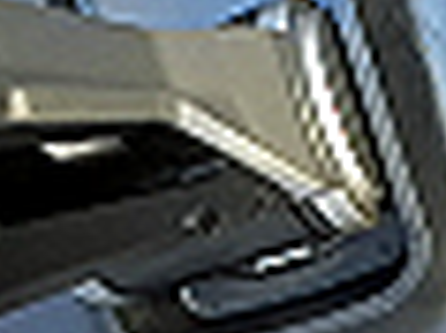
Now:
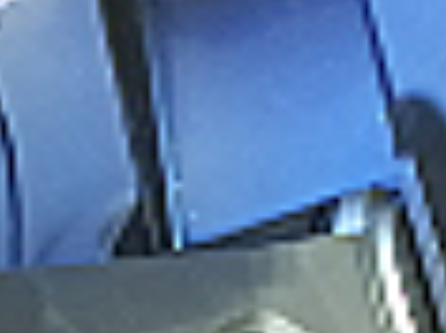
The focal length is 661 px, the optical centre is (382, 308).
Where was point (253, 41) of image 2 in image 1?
out of view
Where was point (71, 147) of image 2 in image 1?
out of view
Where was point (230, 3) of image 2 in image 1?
out of view
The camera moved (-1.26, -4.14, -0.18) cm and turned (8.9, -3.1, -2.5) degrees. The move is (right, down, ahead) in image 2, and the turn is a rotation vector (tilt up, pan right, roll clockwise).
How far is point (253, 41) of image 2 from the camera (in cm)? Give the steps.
In image 1: out of view, so can't triangulate
Estimated depth ≈ 46.5 cm
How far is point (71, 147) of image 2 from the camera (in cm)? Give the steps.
In image 1: out of view, so can't triangulate
Estimated depth ≈ 47.6 cm
